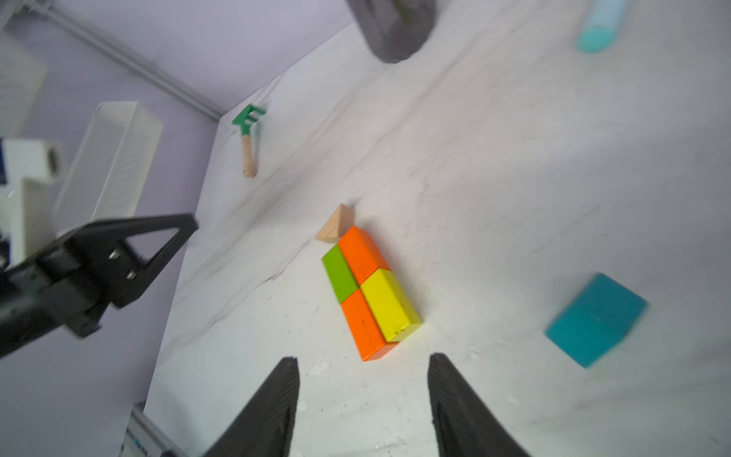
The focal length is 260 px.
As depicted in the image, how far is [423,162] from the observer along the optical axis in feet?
0.995

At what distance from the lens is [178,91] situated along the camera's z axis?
2.269 feet

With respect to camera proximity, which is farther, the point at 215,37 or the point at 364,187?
the point at 215,37

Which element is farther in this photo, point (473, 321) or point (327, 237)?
point (327, 237)

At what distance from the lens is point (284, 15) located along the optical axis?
19.87 inches

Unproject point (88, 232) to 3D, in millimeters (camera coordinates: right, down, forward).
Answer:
(-215, 7, 202)

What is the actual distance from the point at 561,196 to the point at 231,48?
0.687 m

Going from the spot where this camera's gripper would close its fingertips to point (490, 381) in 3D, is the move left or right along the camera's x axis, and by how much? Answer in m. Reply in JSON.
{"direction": "right", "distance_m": 0.105}

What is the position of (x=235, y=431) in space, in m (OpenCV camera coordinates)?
(-0.031, 0.047, 0.062)

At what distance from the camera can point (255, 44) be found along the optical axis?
0.568m

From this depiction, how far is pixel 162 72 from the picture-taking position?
2.162 feet

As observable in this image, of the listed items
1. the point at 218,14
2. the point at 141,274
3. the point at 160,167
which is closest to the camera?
the point at 141,274

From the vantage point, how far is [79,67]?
0.557 metres

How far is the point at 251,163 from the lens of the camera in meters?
0.532

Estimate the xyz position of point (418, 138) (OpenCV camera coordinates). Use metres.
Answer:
(0.071, -0.098, 0.317)

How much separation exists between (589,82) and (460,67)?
0.131 m

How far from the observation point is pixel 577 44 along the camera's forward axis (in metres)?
0.239

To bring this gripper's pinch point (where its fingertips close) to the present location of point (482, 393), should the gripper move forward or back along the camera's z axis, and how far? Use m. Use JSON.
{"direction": "forward", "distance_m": 0.115}

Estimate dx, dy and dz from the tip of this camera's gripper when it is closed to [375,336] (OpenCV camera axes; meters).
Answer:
(0.013, 0.050, 0.150)

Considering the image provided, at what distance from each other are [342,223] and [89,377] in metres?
0.654

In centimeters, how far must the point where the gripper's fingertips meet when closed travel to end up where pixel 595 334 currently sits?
16.7

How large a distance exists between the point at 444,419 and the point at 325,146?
392 mm

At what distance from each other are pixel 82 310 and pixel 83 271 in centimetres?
2.8

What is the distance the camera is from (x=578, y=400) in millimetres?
177

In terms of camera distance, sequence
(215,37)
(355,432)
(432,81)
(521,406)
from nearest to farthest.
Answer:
(521,406) → (355,432) → (432,81) → (215,37)

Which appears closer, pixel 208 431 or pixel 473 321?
pixel 473 321

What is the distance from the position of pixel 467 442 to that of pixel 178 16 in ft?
2.492
